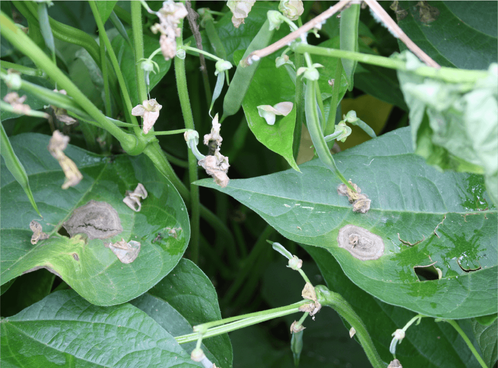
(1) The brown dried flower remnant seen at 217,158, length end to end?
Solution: From one end to the other, the brown dried flower remnant seen at 217,158 is roughly 0.029 metres.
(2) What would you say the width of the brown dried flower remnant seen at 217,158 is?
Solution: The brown dried flower remnant seen at 217,158 is approximately 0.012 metres in width.
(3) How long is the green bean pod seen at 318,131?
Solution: Along its longest axis, the green bean pod seen at 318,131 measures 0.043 metres.
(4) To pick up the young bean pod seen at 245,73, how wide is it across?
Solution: Measured across, the young bean pod seen at 245,73 comes to 0.007 metres.
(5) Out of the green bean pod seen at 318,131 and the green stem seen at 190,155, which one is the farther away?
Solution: Of the green bean pod seen at 318,131 and the green stem seen at 190,155, the camera is farther from the green stem.
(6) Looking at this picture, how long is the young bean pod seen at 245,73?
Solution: Based on the photo, the length of the young bean pod seen at 245,73 is estimated at 0.046 metres.
